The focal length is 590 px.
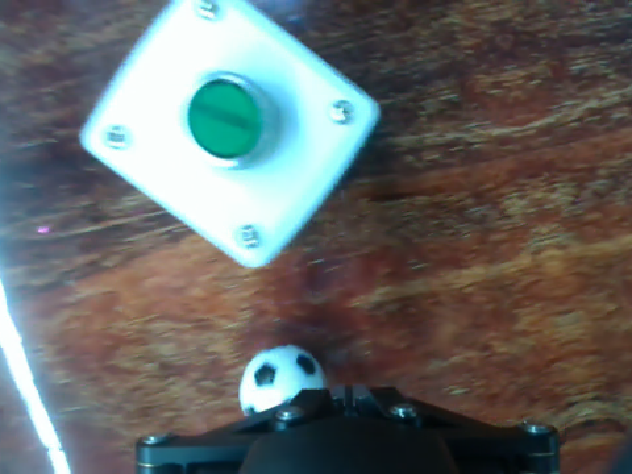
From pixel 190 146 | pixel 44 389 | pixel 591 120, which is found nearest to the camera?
pixel 190 146

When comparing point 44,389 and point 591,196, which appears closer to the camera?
point 591,196

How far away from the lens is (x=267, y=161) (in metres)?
0.19

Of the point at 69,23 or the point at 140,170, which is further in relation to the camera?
the point at 69,23

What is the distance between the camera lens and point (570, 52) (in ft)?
0.84

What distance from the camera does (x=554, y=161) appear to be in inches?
10.32

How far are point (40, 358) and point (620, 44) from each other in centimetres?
29.7

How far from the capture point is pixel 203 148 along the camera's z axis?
185 mm

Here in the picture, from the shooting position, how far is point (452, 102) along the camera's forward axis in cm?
26.3

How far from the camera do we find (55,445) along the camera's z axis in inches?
11.20

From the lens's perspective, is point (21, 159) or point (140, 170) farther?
point (21, 159)

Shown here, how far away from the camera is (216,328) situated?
277 mm

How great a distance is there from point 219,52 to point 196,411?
166 millimetres

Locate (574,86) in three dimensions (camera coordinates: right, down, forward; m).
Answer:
(0.115, -0.067, 0.259)

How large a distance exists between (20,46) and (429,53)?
7.07 inches

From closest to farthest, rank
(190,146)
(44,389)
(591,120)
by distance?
(190,146) < (591,120) < (44,389)

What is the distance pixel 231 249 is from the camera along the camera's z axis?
0.20 meters

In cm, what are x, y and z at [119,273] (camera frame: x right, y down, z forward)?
(-8.9, 1.6, 27.7)

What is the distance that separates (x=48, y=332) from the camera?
0.919 feet

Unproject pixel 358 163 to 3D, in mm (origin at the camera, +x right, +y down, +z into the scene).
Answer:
(19, -33, 268)

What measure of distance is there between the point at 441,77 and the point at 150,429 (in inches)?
8.20

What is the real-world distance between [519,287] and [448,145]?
73mm

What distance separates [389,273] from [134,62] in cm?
13.9
